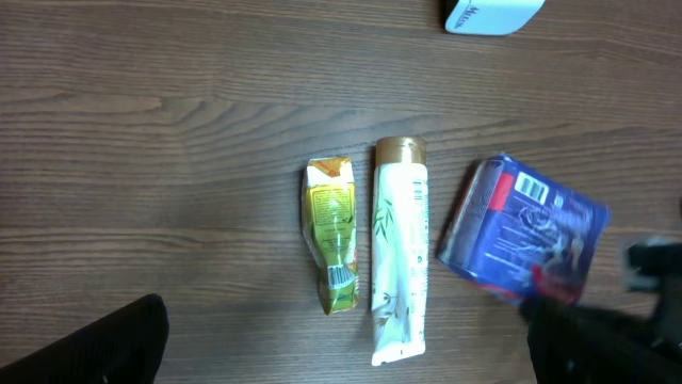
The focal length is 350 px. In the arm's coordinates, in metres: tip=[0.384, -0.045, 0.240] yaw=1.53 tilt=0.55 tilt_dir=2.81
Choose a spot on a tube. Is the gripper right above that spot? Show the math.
Tube: pixel (401, 186)
Spot straight below the gripper: (296, 244)
Error right in the picture: about 0.089 m
Error up in the picture: about 0.055 m
Picture right, in the arm's axes = (cos(yaw), sin(yaw)) = (cos(1.53), sin(1.53)) = (0.041, 0.999)
Picture up, in the arm's axes = (-sin(yaw), cos(yaw)) = (-0.999, 0.041)
Move = error right * picture right + error up * picture up = 0.089 * (0.041, 0.999) + 0.055 * (-0.999, 0.041) = (-0.051, 0.091) m
Goal = tip + move = (0.384, -0.045) + (-0.051, 0.091) = (0.333, 0.046) m
Distance to move = sqrt((-0.051)^2 + 0.091^2) = 0.104 m
Lined up (within 0.02 m)? 0.104 >= 0.02, so no
